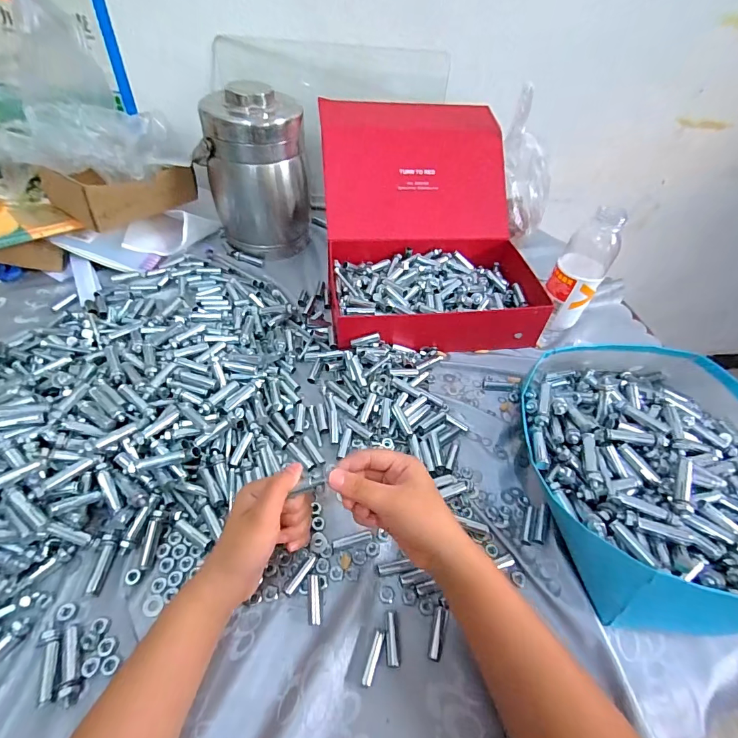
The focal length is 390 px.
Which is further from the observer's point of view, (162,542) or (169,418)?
(169,418)

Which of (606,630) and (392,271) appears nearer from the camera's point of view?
(606,630)

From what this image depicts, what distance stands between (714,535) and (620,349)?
217mm

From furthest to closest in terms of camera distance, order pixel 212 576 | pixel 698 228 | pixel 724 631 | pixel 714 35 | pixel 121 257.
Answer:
pixel 698 228, pixel 714 35, pixel 121 257, pixel 724 631, pixel 212 576

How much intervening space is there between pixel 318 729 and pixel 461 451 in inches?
11.16

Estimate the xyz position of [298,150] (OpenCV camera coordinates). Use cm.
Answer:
(-10.8, -33.5, 60.3)

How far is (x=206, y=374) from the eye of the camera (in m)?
0.466

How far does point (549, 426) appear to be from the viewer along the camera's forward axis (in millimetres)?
403

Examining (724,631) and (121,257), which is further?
(121,257)

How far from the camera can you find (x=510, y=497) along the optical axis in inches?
17.15

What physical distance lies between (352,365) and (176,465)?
8.93 inches

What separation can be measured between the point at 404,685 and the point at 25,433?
41.1cm

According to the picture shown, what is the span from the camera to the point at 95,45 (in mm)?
615

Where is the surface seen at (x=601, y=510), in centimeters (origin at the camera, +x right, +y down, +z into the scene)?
(21.1, 12.8, 35.6)

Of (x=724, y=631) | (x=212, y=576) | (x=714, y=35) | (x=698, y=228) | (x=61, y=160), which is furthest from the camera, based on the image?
(x=698, y=228)

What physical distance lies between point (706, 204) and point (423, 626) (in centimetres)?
127.8

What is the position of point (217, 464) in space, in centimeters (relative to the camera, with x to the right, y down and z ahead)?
(-15.8, 9.9, 40.9)

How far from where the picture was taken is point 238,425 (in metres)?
0.442

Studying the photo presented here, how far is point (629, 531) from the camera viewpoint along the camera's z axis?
0.338 meters

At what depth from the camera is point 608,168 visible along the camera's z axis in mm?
910

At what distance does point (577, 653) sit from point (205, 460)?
39.1cm

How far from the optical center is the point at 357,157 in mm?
615

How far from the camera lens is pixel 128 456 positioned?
1.317 ft
